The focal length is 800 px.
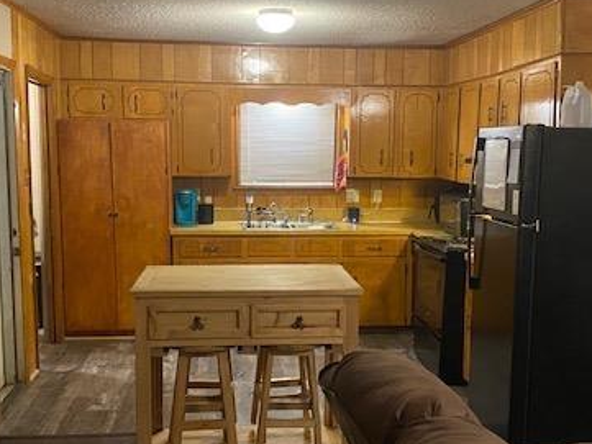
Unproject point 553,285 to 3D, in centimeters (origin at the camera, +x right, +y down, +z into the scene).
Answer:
(112, 28, 347)

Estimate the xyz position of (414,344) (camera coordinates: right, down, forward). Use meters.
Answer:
(0.89, 0.93, 6.02)

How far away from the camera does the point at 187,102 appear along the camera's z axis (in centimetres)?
653

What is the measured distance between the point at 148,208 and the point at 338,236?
58.7 inches

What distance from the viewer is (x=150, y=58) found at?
644cm

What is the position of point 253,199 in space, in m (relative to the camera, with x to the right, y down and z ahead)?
(-0.36, -0.19, 6.89)

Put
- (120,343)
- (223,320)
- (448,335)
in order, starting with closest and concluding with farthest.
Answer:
(223,320) < (448,335) < (120,343)

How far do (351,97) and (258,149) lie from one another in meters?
0.91

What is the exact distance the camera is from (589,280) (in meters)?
3.48

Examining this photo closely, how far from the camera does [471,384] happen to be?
421 centimetres

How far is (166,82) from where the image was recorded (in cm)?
648

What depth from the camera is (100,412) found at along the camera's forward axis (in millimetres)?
4539

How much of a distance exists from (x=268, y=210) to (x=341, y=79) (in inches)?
49.4

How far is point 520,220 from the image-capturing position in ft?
11.5

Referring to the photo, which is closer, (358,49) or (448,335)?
(448,335)

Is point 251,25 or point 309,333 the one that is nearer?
point 309,333

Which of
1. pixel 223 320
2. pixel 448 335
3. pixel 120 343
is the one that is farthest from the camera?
pixel 120 343

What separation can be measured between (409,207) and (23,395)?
365 cm

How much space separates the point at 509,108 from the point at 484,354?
1.83 metres

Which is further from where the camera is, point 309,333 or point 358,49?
point 358,49

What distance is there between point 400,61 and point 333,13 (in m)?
1.72

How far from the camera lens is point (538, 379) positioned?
11.5ft

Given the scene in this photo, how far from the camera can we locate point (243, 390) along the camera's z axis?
16.1 ft
